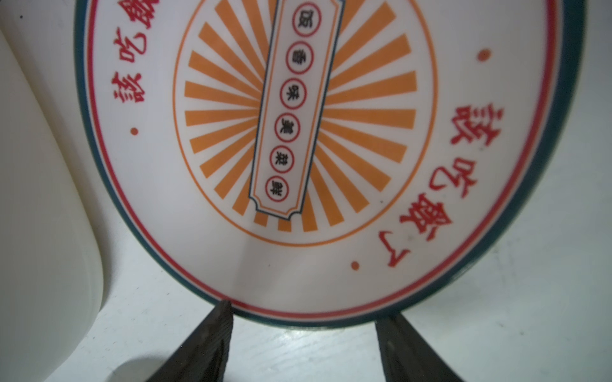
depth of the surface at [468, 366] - 9.5 centimeters
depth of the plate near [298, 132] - 9.0 centimeters
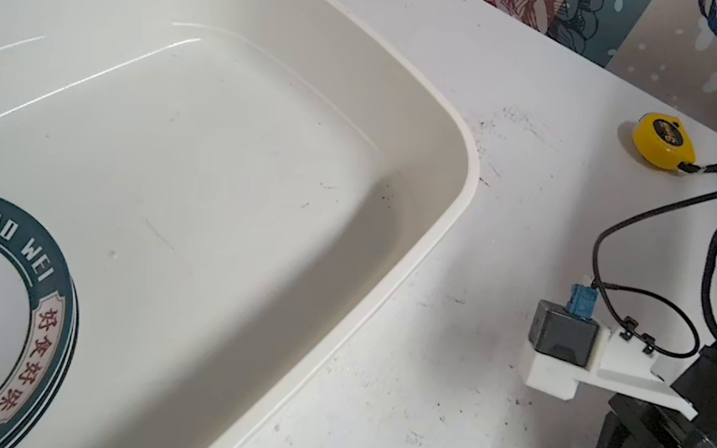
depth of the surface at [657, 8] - 65.6 centimeters
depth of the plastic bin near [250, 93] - 49.9 centimeters
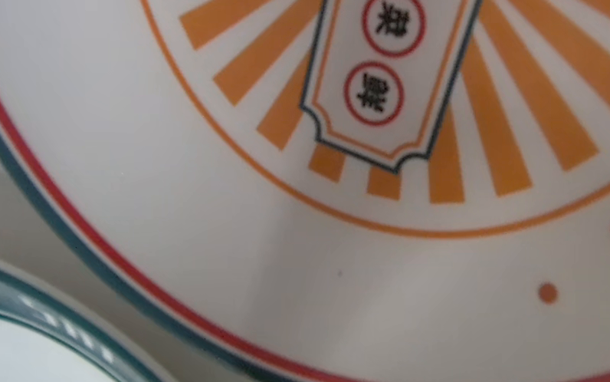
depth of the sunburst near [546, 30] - 7.7 centimeters
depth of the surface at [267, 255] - 11.2 centimeters
